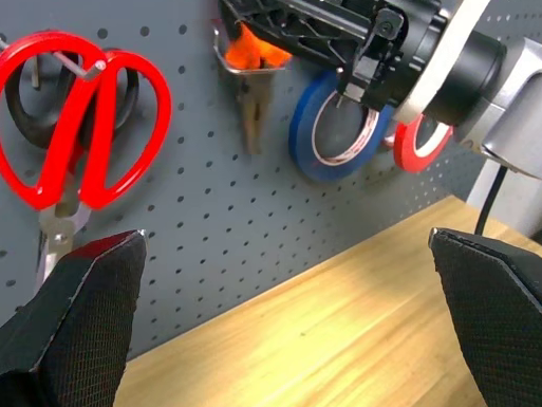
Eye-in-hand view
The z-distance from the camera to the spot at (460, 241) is 0.096 m.
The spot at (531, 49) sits 0.186 m from the camera.
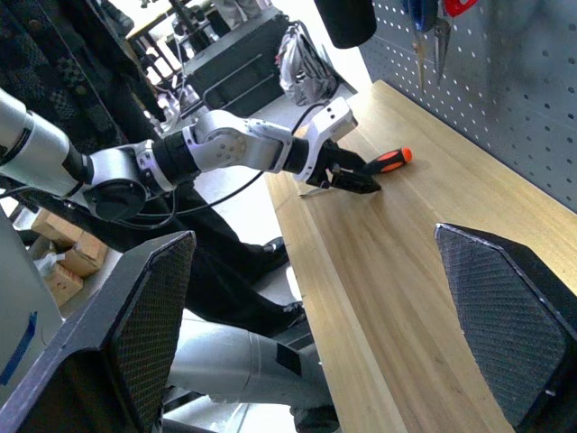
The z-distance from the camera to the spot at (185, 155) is 0.422 m.
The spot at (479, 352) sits 0.084 m from the camera.
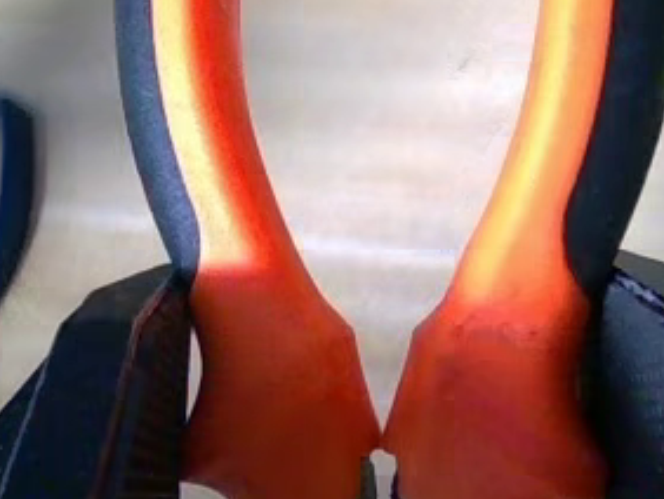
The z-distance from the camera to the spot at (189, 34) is 0.087 m.
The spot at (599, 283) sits 0.084 m from the camera.
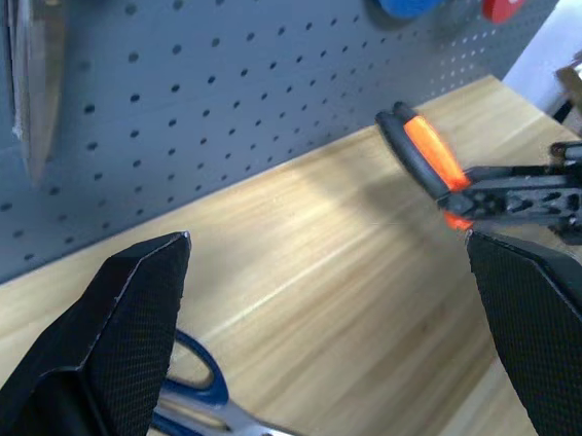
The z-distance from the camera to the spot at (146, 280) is 0.078 m.
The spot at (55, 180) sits 0.225 m from the camera.
